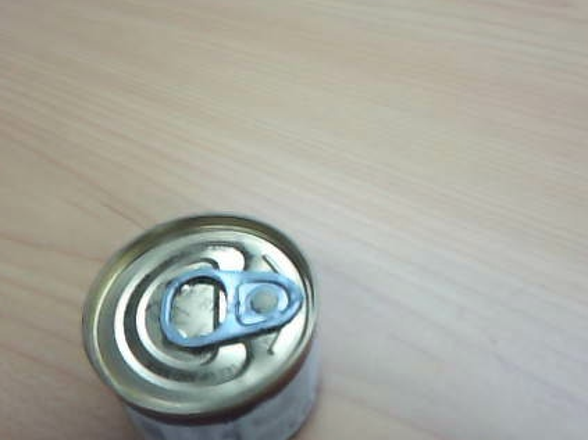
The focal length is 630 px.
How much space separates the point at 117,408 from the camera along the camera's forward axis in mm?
174

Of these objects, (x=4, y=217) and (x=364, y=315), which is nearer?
(x=364, y=315)

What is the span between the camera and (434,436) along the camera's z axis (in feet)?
0.54

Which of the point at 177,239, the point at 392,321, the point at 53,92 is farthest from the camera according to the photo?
the point at 53,92

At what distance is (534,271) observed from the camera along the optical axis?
196 millimetres

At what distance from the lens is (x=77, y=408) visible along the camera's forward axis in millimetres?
175

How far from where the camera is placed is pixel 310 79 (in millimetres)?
267

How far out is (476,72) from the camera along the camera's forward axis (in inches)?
10.41

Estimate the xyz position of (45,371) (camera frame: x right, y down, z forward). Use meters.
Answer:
(-0.071, 0.043, 0.183)

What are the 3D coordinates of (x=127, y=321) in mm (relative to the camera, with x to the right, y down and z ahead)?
(-38, 23, 145)

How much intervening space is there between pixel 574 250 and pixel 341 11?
16.2cm

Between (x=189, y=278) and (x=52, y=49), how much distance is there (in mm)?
189

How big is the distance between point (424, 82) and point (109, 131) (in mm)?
129

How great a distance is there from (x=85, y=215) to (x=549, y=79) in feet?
0.62

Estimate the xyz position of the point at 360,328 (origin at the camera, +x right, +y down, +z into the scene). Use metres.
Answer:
(0.020, 0.032, 0.186)

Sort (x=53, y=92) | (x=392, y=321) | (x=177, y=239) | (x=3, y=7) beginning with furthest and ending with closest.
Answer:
(x=3, y=7) → (x=53, y=92) → (x=392, y=321) → (x=177, y=239)

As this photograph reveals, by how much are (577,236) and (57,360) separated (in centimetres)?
16.6

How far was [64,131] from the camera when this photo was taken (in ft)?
0.83

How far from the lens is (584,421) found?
0.539 feet

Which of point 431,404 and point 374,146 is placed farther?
point 374,146

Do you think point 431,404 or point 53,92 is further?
point 53,92

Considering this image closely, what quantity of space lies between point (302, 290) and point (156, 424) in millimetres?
44

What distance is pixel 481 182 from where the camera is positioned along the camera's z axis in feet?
0.73
